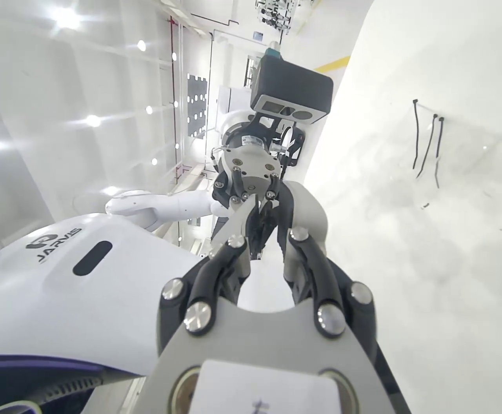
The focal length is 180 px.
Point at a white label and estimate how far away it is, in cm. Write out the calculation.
Position in the image: (227, 388)
Edge pixels: (196, 386), (337, 386)
Apparent size = 337 − 196 = 141 px
Real size ≈ 3.7 cm
Depth = focal length × real size / apparent size = 180 × 3.7 / 141 = 4.7 cm
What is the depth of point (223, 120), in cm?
25.5
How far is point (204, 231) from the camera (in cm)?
612.6
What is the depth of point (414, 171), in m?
0.266
